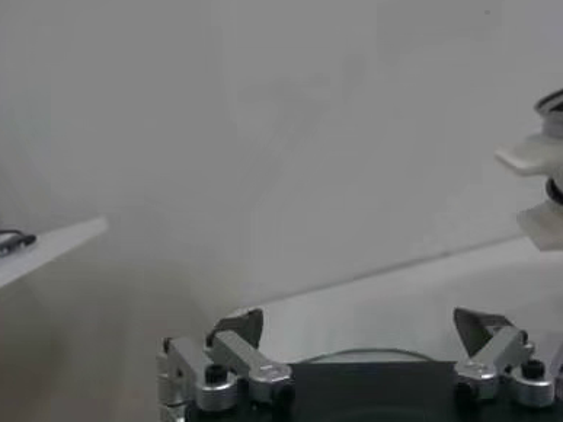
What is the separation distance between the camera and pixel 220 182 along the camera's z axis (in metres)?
0.728

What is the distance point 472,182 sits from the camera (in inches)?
26.20

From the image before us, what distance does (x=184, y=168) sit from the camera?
28.81 inches

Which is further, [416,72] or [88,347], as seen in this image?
[88,347]

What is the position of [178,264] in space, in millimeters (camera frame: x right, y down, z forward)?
(-159, 83, 772)

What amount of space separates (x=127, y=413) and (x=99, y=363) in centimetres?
10.4

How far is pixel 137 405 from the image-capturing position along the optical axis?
84.9cm

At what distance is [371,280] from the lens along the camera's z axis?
70.1cm

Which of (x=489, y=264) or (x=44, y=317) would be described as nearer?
(x=489, y=264)

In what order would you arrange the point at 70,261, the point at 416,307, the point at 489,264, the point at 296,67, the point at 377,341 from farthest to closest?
the point at 70,261
the point at 296,67
the point at 489,264
the point at 416,307
the point at 377,341

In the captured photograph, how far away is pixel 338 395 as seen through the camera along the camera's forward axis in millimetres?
157

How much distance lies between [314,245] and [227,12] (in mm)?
354

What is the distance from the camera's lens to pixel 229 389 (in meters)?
0.159

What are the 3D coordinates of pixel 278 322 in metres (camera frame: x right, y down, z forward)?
(-0.002, 0.154, 0.670)

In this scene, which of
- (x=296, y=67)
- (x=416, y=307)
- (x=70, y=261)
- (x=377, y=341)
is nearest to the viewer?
(x=377, y=341)

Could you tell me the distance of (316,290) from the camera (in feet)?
2.396

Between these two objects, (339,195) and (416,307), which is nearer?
(416,307)

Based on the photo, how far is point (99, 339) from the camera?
2.716 feet

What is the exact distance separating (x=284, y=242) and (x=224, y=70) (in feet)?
0.868

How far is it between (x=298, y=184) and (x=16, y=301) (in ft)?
1.680

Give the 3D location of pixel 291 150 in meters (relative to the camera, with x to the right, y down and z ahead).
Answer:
(0.017, -0.088, 0.698)

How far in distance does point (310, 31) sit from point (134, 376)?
0.624m

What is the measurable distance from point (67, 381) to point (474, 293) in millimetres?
694
